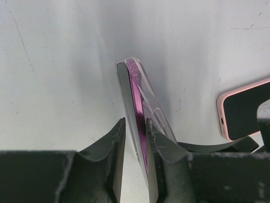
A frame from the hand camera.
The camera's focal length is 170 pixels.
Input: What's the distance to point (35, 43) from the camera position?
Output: 17.8 centimeters
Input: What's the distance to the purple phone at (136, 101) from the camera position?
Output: 14.2 centimeters
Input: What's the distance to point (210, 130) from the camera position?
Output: 24.5 centimeters
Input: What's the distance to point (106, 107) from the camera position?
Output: 20.8 centimeters
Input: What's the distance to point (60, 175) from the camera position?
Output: 3.4 centimeters
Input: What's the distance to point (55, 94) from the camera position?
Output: 19.4 centimeters
